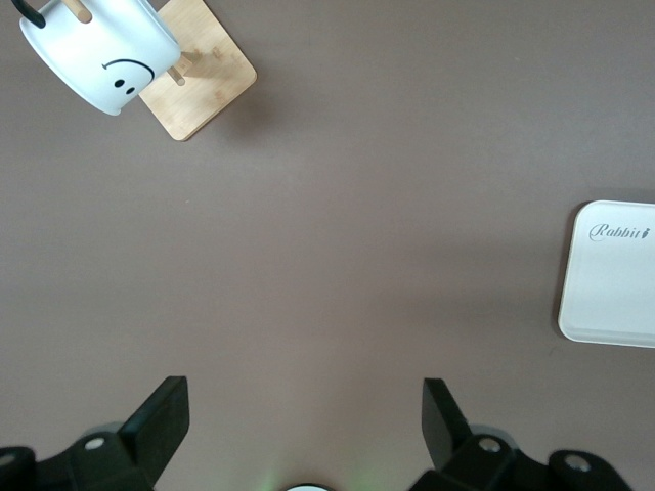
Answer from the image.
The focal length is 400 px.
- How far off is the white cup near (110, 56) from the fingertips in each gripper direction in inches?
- Left: 6.6 inches, up: 8.0 inches, forward: 6.6 inches
